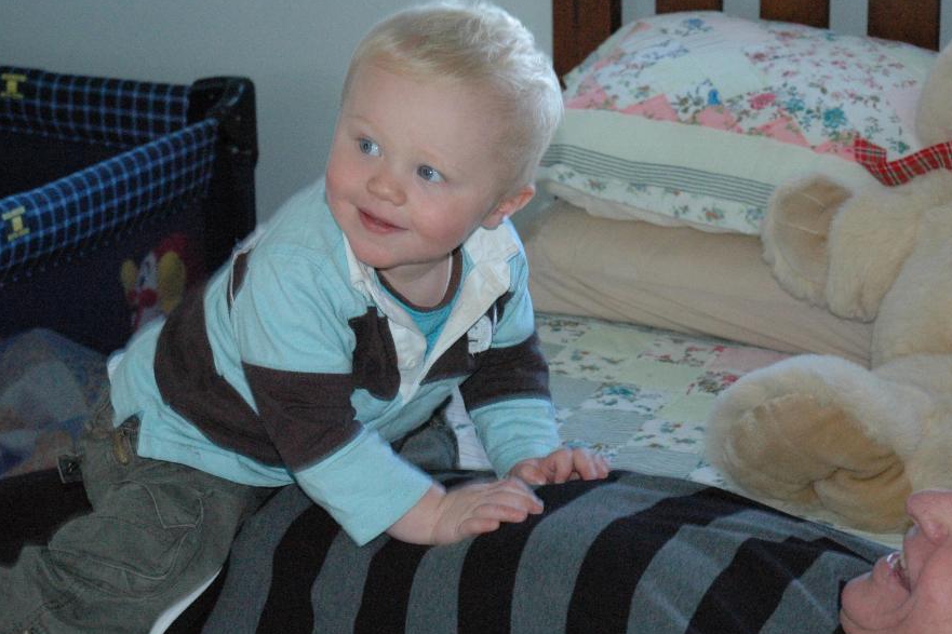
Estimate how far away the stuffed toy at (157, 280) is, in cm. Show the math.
Edges: (124, 297), (195, 259)
Physical size ≈ 14.2 cm
Size in the image = √((195 − 124)² + (297 − 259)²) = 81 px
Focal length ≈ 1420 px
Distance from the camera = focal length × physical size ÷ size in the image = 1420 × 14.2 ÷ 81 = 248.9 cm
